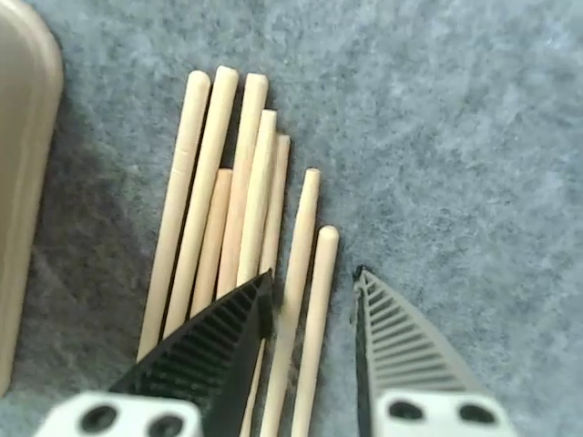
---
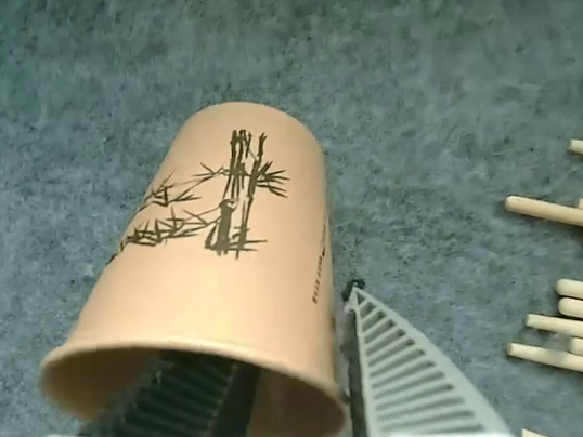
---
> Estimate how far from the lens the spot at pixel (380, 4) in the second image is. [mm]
190 mm
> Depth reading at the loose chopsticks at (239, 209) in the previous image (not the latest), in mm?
115 mm
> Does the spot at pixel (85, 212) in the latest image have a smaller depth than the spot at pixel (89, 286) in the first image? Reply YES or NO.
NO
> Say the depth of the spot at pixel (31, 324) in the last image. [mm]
201 mm
